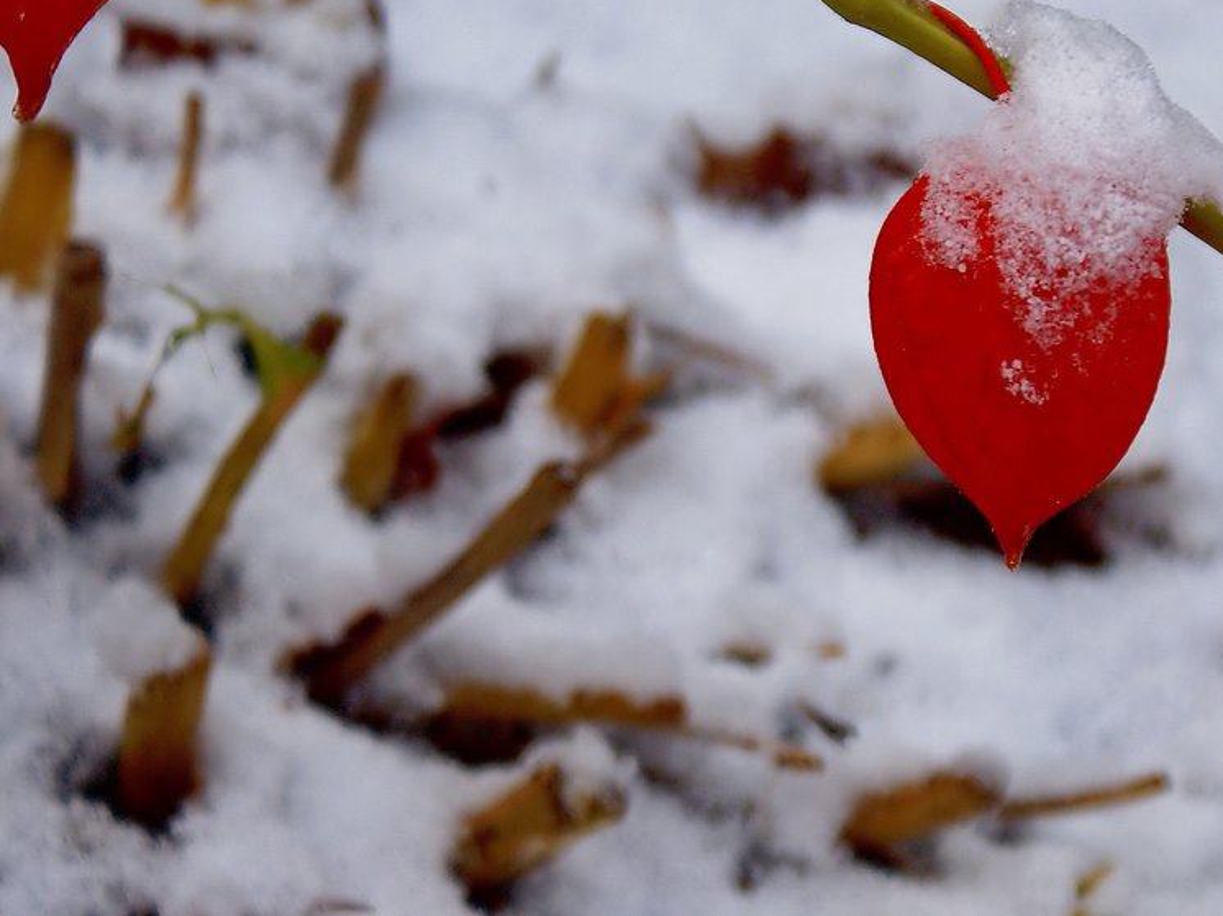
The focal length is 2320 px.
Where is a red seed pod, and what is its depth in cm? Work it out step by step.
Location: (1012, 362)
Edge pixels: (892, 212), (1102, 476)
Size in pixels = sqrt((1102 - 892)^2 + (476 - 212)^2) = 337 px
Actual size ≈ 4.5 cm
Depth = focal length * actual size / size in pixels = 2320 * 4.5 / 337 = 31.0 cm
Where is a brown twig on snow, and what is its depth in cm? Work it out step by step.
Location: (610, 708)
Edge pixels: (438, 711), (823, 764)
Size in pixels = sqrt((823 - 438)^2 + (764 - 711)^2) = 389 px
Actual size ≈ 7.9 cm
Depth = focal length * actual size / size in pixels = 2320 * 7.9 / 389 = 47.1 cm
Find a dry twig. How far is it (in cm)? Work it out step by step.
Location: (448, 582)
Edge pixels: (307, 689), (623, 441)
Size in pixels = sqrt((623 - 307)^2 + (689 - 441)^2) = 402 px
Actual size ≈ 7.9 cm
Depth = focal length * actual size / size in pixels = 2320 * 7.9 / 402 = 45.6 cm
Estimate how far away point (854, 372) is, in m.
0.60
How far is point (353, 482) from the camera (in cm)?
51.8
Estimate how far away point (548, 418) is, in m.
0.56
